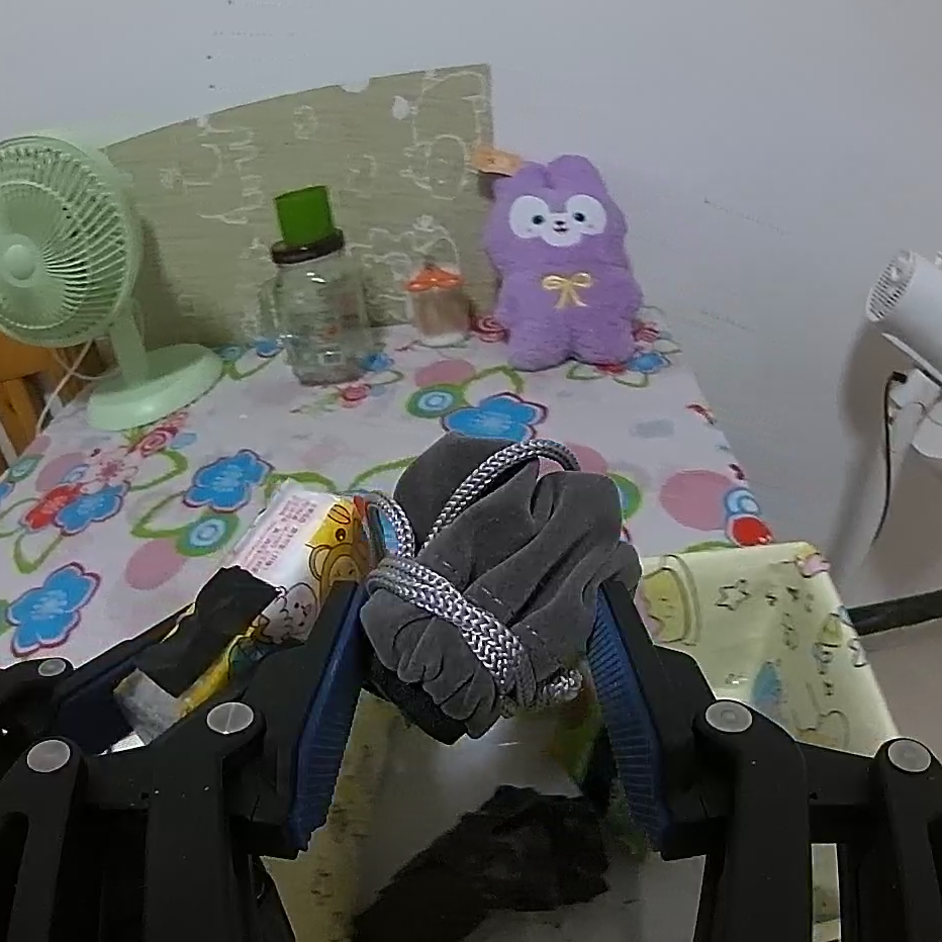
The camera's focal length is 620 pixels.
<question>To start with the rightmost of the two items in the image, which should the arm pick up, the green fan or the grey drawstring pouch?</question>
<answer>the grey drawstring pouch</answer>
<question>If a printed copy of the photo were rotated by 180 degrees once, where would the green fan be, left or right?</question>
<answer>right</answer>
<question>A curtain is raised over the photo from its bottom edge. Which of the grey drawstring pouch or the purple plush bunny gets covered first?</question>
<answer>the grey drawstring pouch</answer>
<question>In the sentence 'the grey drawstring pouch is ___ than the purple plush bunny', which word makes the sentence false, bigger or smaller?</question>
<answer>bigger</answer>
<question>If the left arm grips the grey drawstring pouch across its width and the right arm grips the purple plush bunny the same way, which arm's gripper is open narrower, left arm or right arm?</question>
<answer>left arm</answer>
